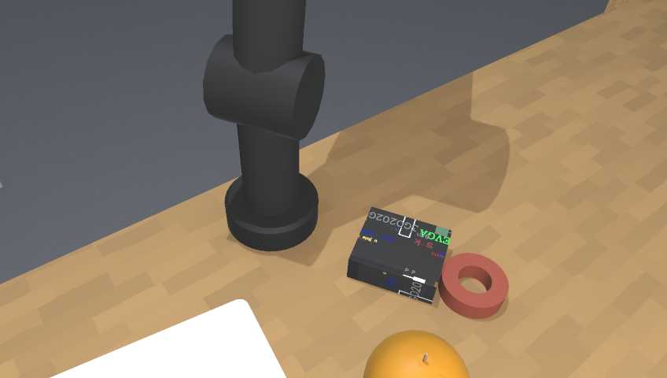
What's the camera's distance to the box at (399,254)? ~50.3 centimetres
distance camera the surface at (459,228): ~57.0 centimetres
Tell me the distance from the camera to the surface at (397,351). ~38.6 centimetres
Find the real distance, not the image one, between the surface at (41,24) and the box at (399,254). ~222.5 centimetres
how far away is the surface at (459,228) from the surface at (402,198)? ~7.2 centimetres
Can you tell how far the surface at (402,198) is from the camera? ~59.9 centimetres
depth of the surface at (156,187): ~154.0 centimetres
